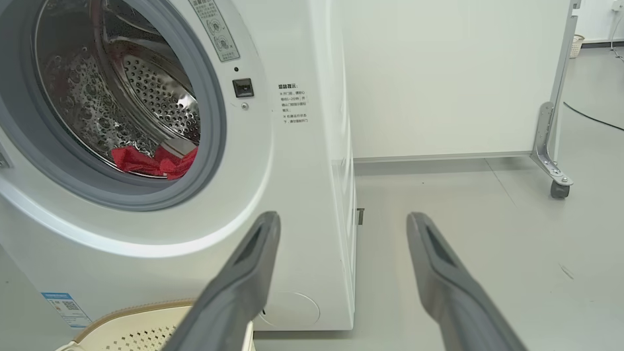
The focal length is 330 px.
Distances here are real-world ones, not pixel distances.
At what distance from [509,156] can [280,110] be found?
888 millimetres

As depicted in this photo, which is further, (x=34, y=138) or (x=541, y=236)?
(x=541, y=236)

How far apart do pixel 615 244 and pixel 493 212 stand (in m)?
0.27

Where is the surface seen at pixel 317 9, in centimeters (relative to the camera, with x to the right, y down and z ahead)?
(0.6, -17.1, 35.7)

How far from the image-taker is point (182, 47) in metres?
0.38

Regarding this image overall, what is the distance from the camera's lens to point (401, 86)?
93.7cm

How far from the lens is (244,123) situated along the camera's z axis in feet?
1.36

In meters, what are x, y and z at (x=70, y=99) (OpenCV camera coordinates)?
(-0.482, -0.150, 0.678)

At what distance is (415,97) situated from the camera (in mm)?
945

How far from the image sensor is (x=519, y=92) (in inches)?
35.40

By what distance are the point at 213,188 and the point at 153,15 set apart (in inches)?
8.37

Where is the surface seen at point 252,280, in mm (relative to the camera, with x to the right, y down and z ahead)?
(-15, 27, 81)

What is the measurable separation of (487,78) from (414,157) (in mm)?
295

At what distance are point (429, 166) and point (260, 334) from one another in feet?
2.68

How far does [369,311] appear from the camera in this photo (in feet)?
2.02

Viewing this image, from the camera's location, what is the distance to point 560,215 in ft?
2.56

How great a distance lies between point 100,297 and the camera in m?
0.57

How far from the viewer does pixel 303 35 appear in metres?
0.35

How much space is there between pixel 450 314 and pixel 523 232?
83.7cm

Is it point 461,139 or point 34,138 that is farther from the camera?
point 461,139

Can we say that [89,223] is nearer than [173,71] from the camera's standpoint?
Yes
